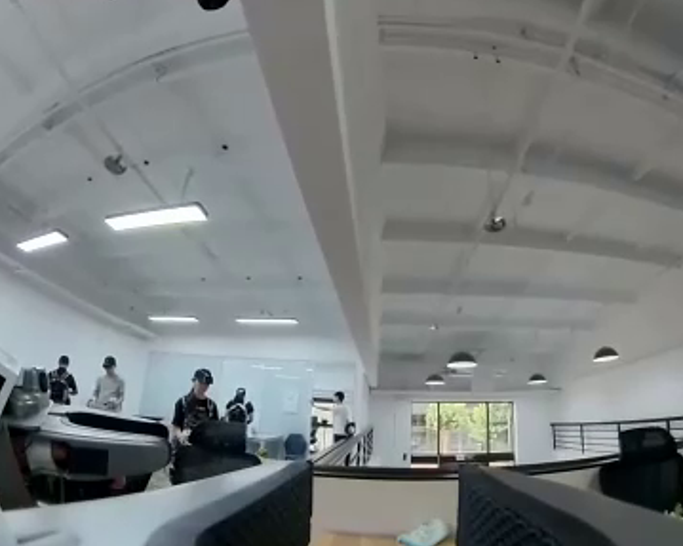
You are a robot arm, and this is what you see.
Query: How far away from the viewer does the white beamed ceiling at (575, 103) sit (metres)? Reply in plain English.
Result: Looking through the camera, the white beamed ceiling at (575, 103) is about 1.90 m away.
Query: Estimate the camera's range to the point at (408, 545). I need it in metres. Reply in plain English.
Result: The camera is separated from the point at (408, 545) by 0.75 m.
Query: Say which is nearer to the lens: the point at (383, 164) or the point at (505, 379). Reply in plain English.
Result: Measured from the camera, the closer of the point at (383, 164) and the point at (505, 379) is the point at (383, 164).
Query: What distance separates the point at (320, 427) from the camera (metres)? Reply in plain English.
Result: By my estimate, the point at (320, 427) is 5.23 m from the camera.
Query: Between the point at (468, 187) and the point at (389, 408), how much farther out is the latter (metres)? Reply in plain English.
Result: From the camera, the point at (389, 408) is more distant than the point at (468, 187) by 2.68 m.
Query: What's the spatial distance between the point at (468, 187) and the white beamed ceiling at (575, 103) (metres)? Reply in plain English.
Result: The 3D distance between the point at (468, 187) and the white beamed ceiling at (575, 103) comes to 1.43 m.
